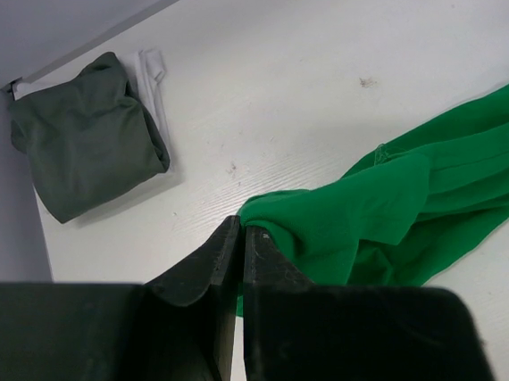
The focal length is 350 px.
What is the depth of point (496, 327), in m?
0.337
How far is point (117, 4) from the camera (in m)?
0.532
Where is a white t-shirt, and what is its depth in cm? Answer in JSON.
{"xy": [154, 68], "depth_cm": 48.7}
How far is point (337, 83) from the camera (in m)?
0.433
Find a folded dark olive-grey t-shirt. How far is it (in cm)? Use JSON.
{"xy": [85, 144], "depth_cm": 42.3}
